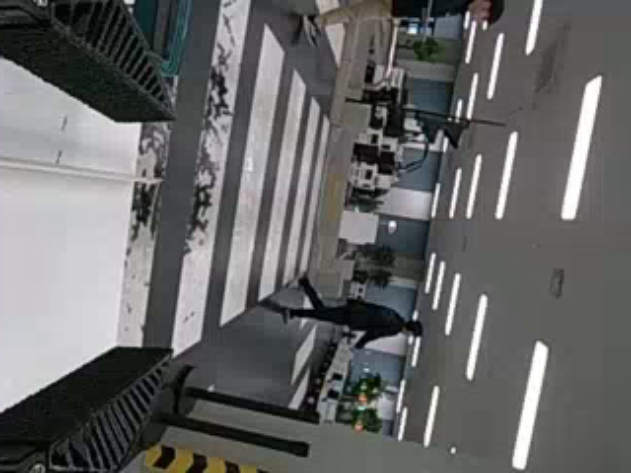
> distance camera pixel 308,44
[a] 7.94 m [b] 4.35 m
[b] 4.35 m
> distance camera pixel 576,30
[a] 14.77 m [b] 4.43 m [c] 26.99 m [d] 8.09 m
[b] 4.43 m
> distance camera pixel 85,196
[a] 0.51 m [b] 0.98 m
[a] 0.51 m
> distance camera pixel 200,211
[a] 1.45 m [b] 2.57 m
[b] 2.57 m
